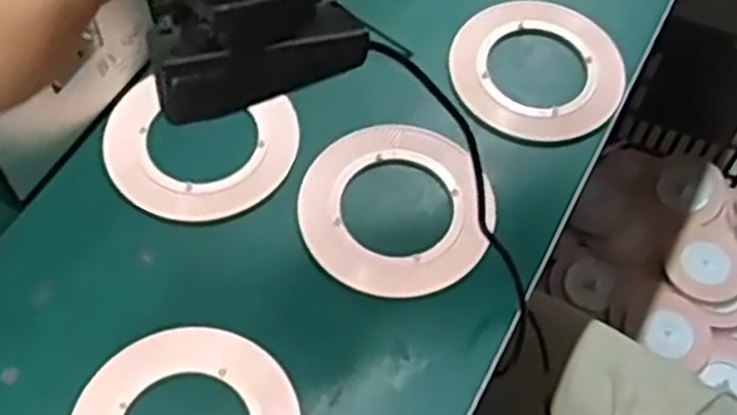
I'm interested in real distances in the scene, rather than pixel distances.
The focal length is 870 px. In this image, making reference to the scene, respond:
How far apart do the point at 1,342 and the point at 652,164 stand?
904 millimetres

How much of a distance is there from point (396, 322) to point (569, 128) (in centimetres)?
15.6

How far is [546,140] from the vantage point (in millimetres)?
488

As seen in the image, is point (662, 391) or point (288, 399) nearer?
point (288, 399)

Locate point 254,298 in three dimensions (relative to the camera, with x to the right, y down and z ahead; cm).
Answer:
(-5.6, 4.5, 43.2)

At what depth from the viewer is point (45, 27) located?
0.829 ft

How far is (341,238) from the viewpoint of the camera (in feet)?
1.47

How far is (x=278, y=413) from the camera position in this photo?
399 mm

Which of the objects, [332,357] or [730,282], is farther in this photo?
[730,282]

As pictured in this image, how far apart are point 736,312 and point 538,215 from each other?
638mm

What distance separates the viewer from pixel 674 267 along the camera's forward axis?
1017 millimetres

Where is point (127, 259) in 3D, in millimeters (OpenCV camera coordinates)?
(-120, 26, 441)

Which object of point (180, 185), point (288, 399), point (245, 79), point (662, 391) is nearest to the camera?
point (245, 79)

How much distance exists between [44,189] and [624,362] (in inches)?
16.00

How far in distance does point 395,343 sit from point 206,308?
94mm

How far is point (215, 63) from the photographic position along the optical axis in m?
0.28

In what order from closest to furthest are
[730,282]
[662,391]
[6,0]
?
[6,0] → [662,391] → [730,282]

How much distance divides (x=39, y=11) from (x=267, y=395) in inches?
8.45

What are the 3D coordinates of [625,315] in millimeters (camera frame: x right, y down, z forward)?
(300, 126, 998)

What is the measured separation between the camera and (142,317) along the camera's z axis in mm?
425

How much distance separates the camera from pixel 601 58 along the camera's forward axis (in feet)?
1.67

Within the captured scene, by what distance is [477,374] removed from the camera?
1.365ft

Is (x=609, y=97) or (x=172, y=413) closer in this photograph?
(x=172, y=413)
